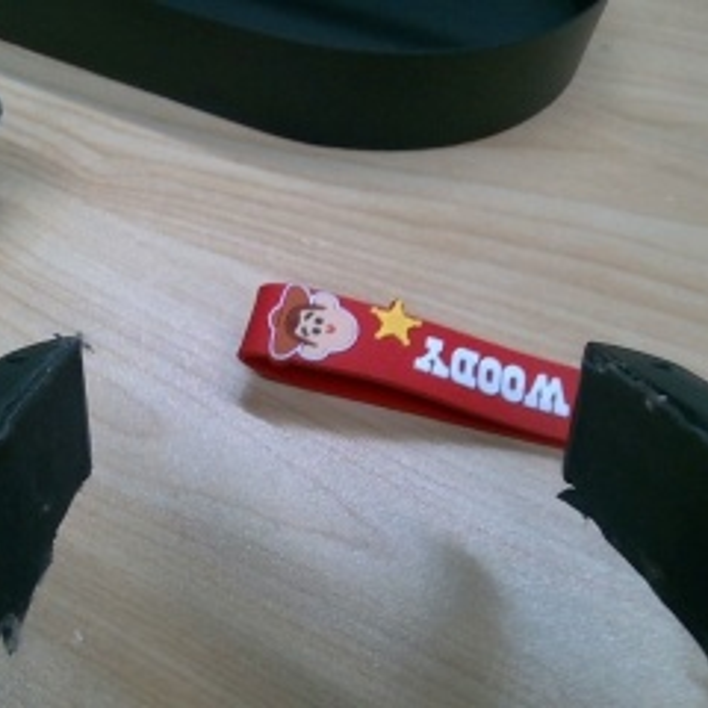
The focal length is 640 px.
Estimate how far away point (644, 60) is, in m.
0.21
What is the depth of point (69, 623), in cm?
10.9
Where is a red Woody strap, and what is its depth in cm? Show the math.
Pixel: (408, 364)
Opposite edges: (400, 407), (421, 318)
Span in the image = sqrt((421 - 400)^2 + (407 - 318)^2) = 91 px
True span: about 1.9 cm
Depth = focal length * true span / span in the image = 640 * 1.9 / 91 = 13.4 cm
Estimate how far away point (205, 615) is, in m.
0.11
